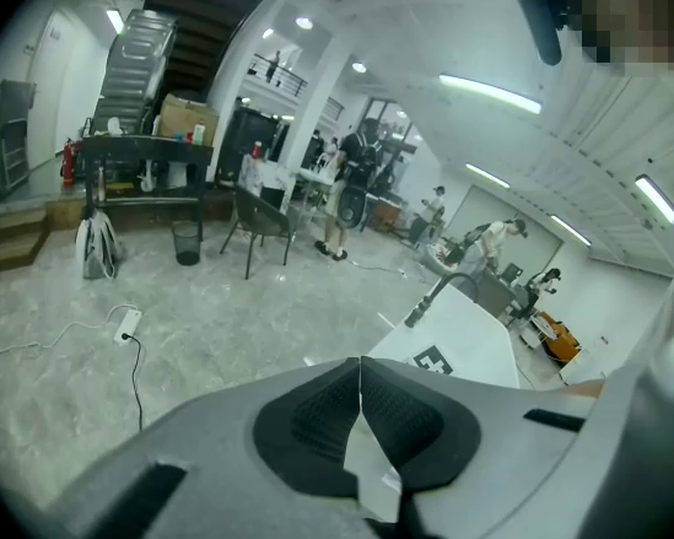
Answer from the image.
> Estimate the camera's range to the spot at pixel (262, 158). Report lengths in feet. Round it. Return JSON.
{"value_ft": 6}
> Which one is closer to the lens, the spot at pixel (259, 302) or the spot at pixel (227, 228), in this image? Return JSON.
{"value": "spot at pixel (259, 302)"}
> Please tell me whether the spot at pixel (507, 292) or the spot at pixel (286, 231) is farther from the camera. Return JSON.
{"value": "spot at pixel (507, 292)"}
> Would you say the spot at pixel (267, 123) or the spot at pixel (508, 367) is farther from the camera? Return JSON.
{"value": "spot at pixel (267, 123)"}
